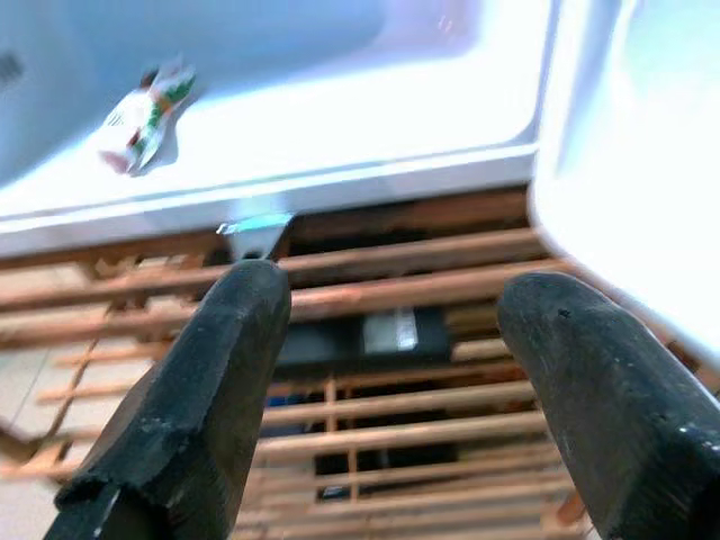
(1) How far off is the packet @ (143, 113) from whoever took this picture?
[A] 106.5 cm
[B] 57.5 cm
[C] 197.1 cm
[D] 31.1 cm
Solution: [D] 31.1 cm
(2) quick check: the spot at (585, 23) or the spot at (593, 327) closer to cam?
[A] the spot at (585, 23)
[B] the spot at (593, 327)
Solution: [B] the spot at (593, 327)
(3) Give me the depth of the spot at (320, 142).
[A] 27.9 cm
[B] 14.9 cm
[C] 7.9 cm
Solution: [A] 27.9 cm
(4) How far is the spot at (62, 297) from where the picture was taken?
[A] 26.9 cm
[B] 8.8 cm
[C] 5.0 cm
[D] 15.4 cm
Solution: [A] 26.9 cm
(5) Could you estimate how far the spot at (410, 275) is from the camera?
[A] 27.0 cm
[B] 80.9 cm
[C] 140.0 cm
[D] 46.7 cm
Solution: [A] 27.0 cm
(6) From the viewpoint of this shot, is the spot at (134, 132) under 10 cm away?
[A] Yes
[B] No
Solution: [B] No
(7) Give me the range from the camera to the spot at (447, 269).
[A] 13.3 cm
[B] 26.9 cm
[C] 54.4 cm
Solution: [B] 26.9 cm
